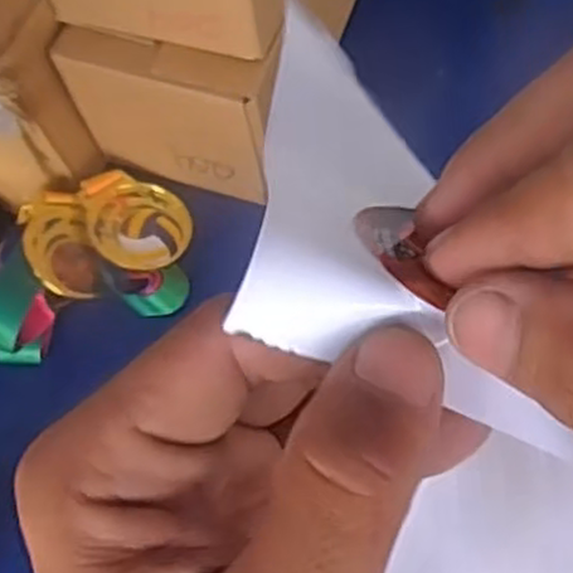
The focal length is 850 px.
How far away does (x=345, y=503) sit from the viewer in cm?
13.7

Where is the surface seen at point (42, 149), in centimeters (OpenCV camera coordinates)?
(-14.8, -8.6, 52.9)

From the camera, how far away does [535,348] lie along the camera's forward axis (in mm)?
140

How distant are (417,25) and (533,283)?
49.2 centimetres

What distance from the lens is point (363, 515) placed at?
137mm

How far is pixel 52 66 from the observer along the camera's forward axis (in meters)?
0.50

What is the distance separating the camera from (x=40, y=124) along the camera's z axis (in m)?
0.52

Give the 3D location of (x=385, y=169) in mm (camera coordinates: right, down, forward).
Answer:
(22, -26, 186)

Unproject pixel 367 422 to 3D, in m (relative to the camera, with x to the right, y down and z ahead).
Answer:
(0.014, 0.022, 0.144)

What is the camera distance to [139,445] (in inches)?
6.08

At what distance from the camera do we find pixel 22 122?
0.49 meters

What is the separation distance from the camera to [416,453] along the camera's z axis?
0.15 m

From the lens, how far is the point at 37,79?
1.639ft
